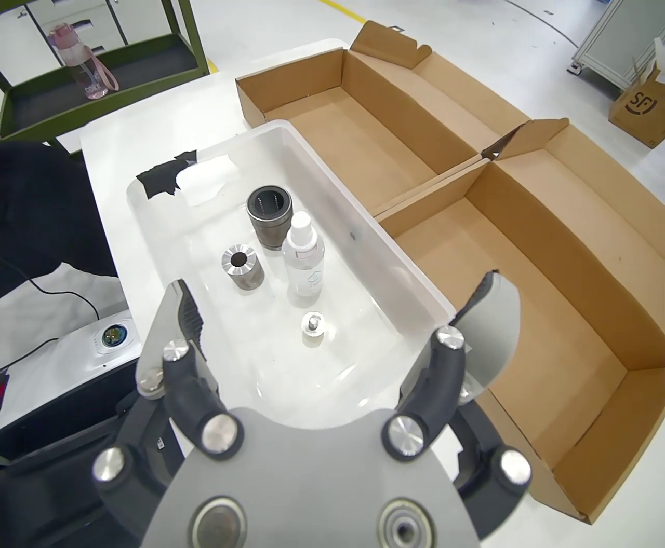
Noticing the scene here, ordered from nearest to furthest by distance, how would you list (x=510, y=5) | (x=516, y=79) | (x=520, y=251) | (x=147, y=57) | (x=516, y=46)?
(x=520, y=251) < (x=147, y=57) < (x=516, y=79) < (x=516, y=46) < (x=510, y=5)

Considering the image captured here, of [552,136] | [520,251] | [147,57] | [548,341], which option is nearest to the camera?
[548,341]

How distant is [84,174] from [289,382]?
58.5 centimetres

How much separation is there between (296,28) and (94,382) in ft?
7.893

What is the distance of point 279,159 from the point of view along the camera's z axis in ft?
1.082

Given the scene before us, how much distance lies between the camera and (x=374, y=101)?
16.86 inches

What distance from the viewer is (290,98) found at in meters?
0.445

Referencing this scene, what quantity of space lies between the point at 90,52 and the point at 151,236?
92.3cm

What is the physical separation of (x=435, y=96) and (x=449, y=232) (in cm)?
28.0

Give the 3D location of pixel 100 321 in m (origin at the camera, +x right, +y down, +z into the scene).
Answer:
(-0.497, 0.129, 0.515)

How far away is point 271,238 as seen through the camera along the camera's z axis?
29.8 centimetres

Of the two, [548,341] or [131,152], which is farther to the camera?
[131,152]

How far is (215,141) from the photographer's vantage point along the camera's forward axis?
1.348 feet

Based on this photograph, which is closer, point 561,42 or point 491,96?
point 491,96

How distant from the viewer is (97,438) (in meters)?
0.479

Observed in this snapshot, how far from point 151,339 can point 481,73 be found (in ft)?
7.577

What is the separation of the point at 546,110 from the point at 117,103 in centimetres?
222.2

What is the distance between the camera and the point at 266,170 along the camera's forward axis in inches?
13.12

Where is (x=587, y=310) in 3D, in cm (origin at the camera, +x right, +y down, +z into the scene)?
(32.9, 6.1, 29.0)

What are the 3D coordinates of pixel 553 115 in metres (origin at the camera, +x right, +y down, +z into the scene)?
(1.422, -0.923, 1.444)

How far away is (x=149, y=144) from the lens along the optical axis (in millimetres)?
405

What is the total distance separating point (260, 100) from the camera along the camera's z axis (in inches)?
16.35
